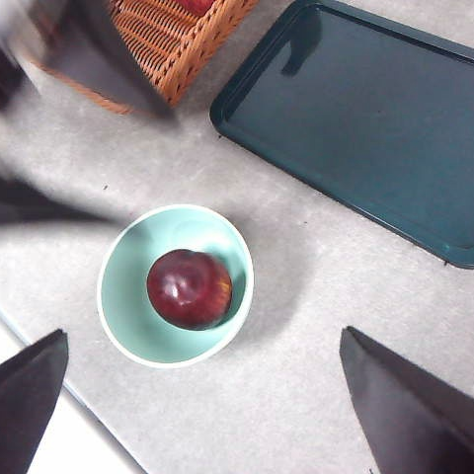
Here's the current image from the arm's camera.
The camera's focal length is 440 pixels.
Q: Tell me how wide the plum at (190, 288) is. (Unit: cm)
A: The plum at (190, 288): about 6.2 cm.
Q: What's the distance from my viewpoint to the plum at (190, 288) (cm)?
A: The depth is 30.9 cm.
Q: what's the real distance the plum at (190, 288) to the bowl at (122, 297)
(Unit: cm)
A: Close to 6.5 cm.
